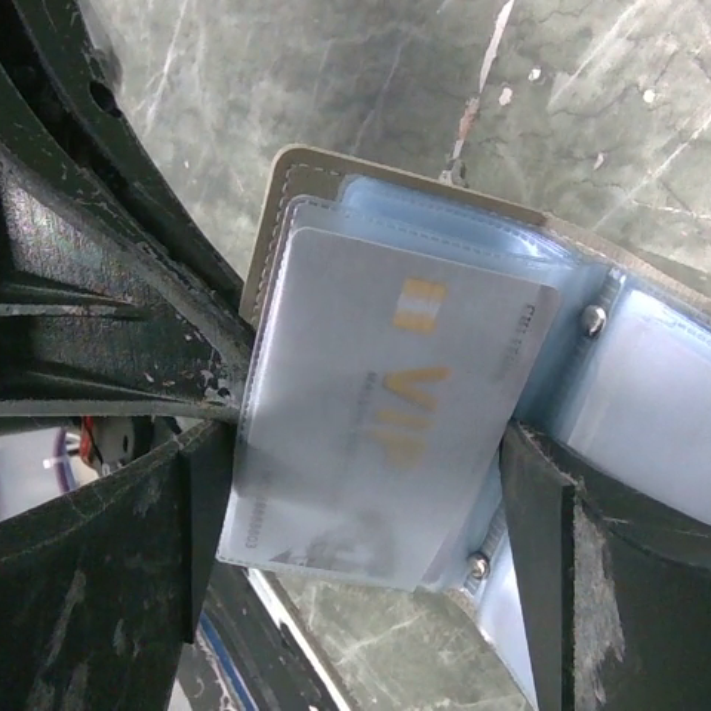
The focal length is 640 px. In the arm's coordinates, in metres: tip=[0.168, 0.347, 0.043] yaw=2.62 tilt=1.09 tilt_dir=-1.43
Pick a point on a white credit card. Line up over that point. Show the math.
White credit card: at (402, 332)
Spot straight below the gripper: (364, 433)
Error right in the picture ≈ 0.024 m
Error up in the picture ≈ 0.025 m
Picture right, in the arm's axes = (cos(yaw), sin(yaw)) = (cos(2.62), sin(2.62)) = (-0.867, 0.498)
Picture up, in the arm's axes = (-sin(yaw), cos(yaw)) = (-0.498, -0.867)
Move = error right × picture right + error up × picture up = 0.024 × (-0.867, 0.498) + 0.025 × (-0.498, -0.867) = (-0.033, -0.010) m
New position = tip + move = (0.168, 0.347) + (-0.033, -0.010) = (0.135, 0.337) m
Distance to move = √((-0.033)² + (-0.010)²) = 0.034 m
Lined up before the move (within 0.02 m)? 0.034 ≥ 0.02, so no
